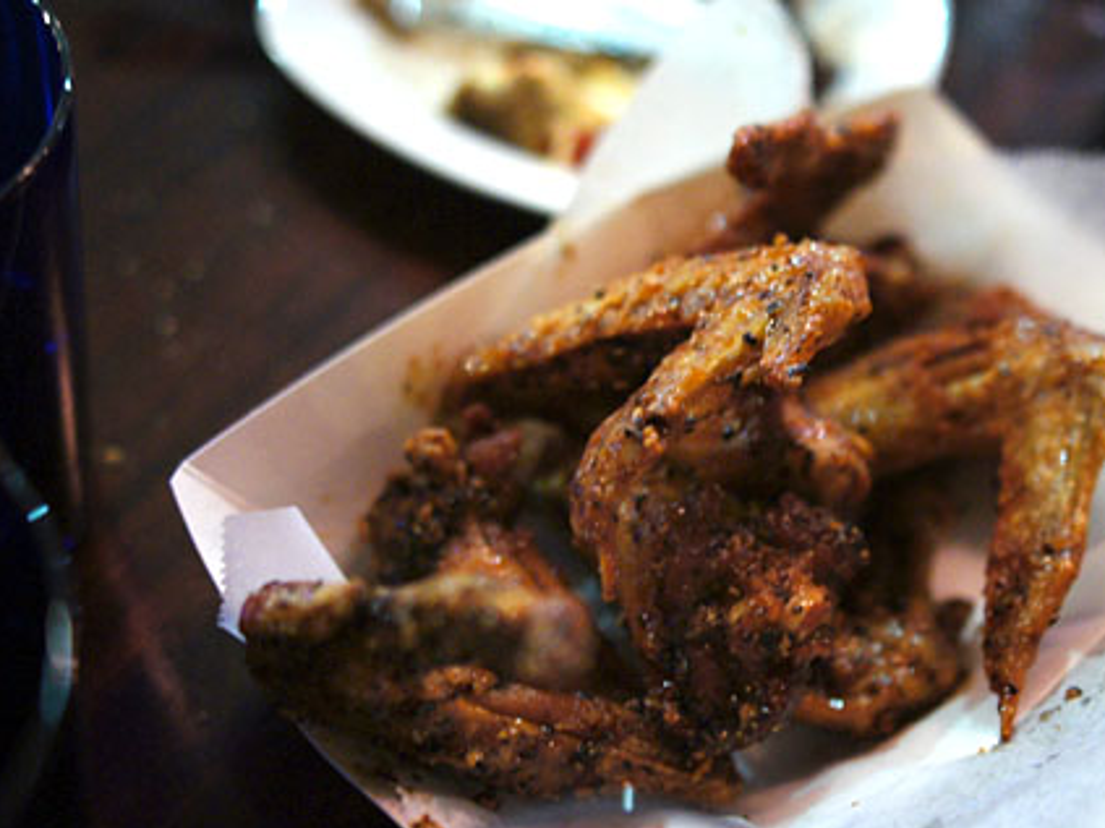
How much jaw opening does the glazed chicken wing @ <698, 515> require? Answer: 0.054 m.
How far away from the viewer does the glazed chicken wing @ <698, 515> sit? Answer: 0.357 m.
